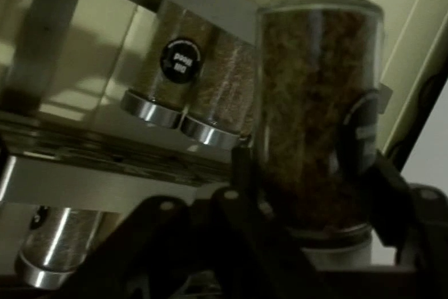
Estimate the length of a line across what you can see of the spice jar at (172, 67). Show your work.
Physical size ≈ 3.8 cm
Endpoints: (146, 56), (196, 77)
Size in the image = sqrt((196 - 146)^2 + (77 - 56)^2) = 54 px
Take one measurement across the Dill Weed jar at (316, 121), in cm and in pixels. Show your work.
Physical size ≈ 3.9 cm
Endpoints: (257, 119), (376, 123)
Size in the image = sqrt((376 - 257)^2 + (123 - 119)^2) = 119 px
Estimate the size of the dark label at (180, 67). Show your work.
Physical size ≈ 3.1 cm
Endpoints: (180, 38), (180, 83)
Size in the image = 83 - 38 = 45 px
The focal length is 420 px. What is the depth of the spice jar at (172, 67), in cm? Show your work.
Depth = focal length * physical size / size in the image = 420 * 3.8 / 54 = 29.6 cm
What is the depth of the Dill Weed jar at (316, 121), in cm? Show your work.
Depth = focal length * physical size / size in the image = 420 * 3.9 / 119 = 13.8 cm
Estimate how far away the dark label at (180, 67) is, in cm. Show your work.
Depth = focal length * physical size / size in the image = 420 * 3.1 / 45 = 28.9 cm
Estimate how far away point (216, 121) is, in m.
0.302
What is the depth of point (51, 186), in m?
0.226
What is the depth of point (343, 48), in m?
0.131
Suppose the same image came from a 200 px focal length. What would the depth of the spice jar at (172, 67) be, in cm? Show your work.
Depth = focal length * physical size / size in the image = 200 * 3.8 / 54 = 14.1 cm
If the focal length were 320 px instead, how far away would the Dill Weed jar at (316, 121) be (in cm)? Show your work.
Depth = focal length * physical size / size in the image = 320 * 3.9 / 119 = 10.5 cm
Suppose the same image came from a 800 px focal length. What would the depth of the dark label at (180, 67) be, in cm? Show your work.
Depth = focal length * physical size / size in the image = 800 * 3.1 / 45 = 55.1 cm
